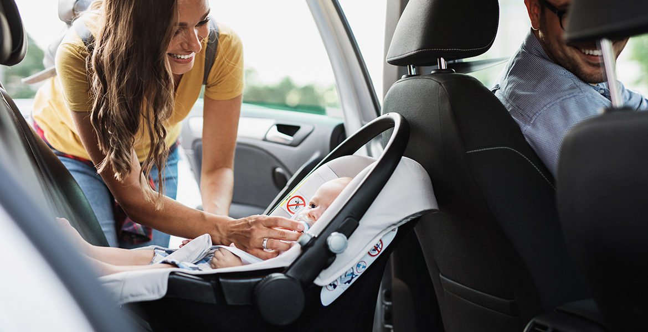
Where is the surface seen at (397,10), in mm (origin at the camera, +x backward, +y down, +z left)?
(-2094, -586, -278)

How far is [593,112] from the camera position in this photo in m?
1.35

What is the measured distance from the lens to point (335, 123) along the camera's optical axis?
108 inches

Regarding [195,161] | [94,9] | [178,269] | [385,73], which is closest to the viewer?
[178,269]

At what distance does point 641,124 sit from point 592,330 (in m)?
0.49

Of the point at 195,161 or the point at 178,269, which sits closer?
the point at 178,269

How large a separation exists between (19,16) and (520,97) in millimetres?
1189

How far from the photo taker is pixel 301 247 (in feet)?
3.90

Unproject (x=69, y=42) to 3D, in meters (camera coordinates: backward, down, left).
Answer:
(-1.55, -0.34, 0.71)

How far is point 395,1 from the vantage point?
6.92ft

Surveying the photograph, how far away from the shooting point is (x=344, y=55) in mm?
2527

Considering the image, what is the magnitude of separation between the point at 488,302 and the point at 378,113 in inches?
48.6

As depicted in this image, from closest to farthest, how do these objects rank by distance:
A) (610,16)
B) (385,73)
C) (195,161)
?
1. (610,16)
2. (385,73)
3. (195,161)

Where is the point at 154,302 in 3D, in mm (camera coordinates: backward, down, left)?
(-1127, 276, 343)

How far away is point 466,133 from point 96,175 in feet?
4.09

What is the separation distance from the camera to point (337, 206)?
1.26 metres

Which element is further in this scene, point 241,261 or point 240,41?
point 240,41

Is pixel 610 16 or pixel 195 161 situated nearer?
pixel 610 16

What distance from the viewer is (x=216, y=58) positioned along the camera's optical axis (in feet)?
5.96

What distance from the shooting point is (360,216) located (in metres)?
1.22

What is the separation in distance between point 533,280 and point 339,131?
154 centimetres

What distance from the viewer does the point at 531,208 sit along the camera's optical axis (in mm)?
1301

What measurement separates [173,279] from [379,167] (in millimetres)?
503
